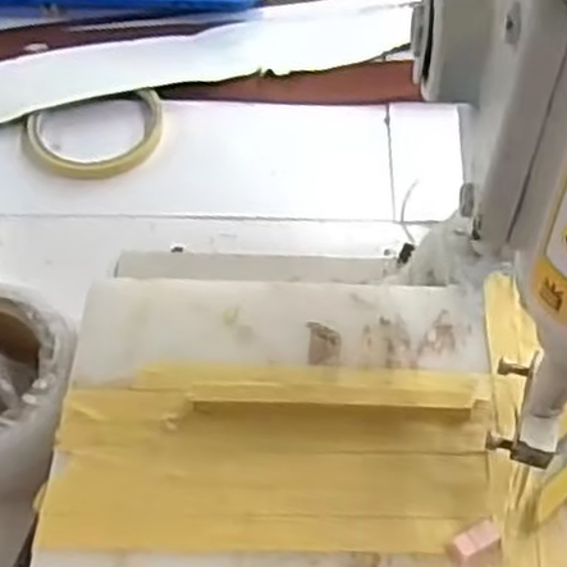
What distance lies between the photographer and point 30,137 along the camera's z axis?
602 millimetres

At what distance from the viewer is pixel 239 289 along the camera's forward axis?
0.472 metres

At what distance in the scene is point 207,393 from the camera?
432 mm

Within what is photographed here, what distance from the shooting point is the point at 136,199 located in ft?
1.923

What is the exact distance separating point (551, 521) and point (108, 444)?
0.664ft

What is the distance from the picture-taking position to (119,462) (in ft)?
1.369

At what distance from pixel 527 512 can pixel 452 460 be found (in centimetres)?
4.0

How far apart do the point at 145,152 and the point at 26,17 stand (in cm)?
15.0

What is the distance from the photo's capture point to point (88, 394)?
0.435 m

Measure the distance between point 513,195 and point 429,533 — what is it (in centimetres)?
18.8

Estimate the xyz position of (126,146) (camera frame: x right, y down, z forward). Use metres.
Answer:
(-0.103, -0.089, 0.605)

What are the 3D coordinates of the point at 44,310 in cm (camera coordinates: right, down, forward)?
(-12.5, 1.4, 48.3)

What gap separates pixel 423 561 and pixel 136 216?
29.2 centimetres

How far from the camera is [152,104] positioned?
613 millimetres

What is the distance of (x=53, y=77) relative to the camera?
623 millimetres

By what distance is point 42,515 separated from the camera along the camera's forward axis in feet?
1.334

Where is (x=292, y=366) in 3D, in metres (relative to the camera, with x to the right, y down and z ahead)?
(0.005, 0.041, 0.445)
